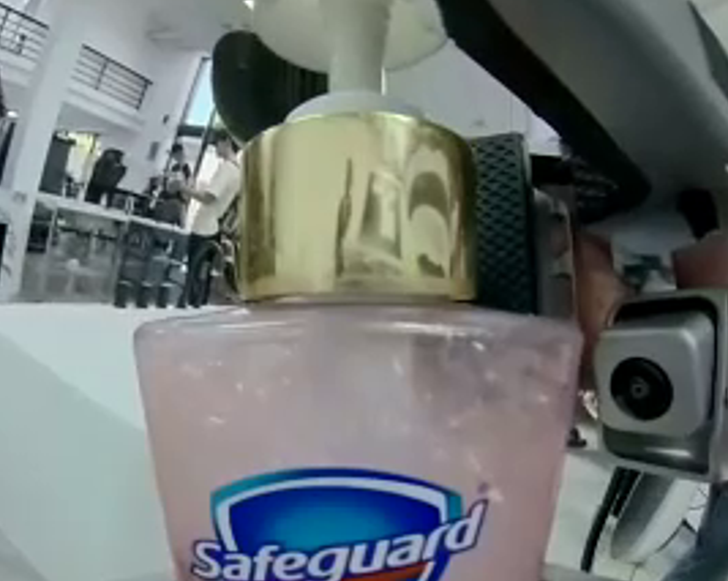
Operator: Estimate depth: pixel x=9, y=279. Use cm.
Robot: 219 centimetres
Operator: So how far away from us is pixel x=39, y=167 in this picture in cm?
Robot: 254 centimetres
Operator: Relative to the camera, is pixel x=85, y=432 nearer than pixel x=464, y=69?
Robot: yes
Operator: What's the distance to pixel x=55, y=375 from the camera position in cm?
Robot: 64 centimetres
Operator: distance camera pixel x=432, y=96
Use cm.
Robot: 412 centimetres
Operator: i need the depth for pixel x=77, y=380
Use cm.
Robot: 65 centimetres
